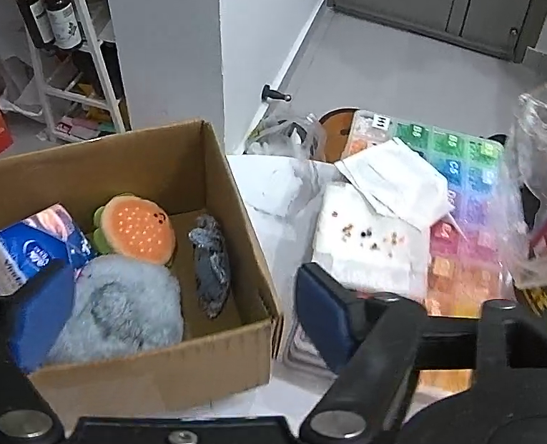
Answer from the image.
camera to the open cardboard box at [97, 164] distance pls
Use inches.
Roughly 13.6 in from the viewpoint.

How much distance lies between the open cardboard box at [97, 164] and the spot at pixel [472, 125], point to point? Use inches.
Straight line: 56.1 in.

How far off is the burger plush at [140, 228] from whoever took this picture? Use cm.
Maybe 35.7 cm.

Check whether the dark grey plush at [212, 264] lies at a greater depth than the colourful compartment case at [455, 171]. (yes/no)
No.

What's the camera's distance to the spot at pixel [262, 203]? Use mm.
Roughly 442 mm.

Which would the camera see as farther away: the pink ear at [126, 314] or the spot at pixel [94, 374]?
Probably the pink ear at [126, 314].

